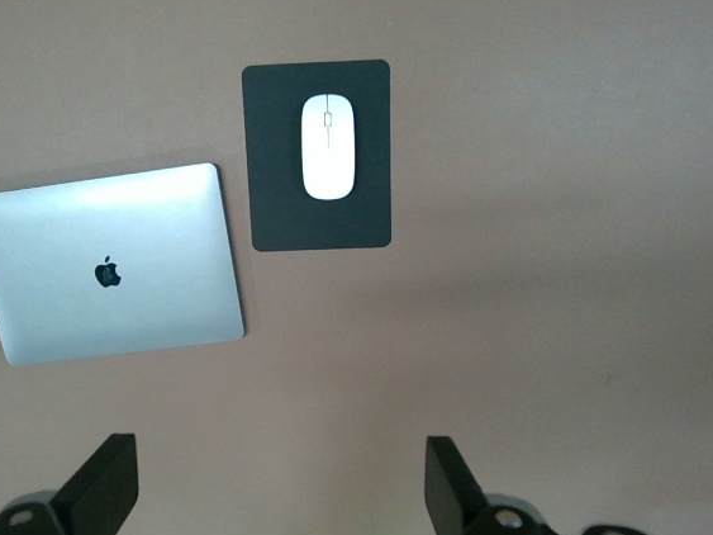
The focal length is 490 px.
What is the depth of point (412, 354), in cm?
61.3
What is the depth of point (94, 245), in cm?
57.8
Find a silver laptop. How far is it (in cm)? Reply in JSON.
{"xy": [109, 264], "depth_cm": 58.3}
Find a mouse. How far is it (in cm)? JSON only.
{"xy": [328, 123], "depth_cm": 53.4}
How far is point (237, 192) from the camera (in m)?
0.573
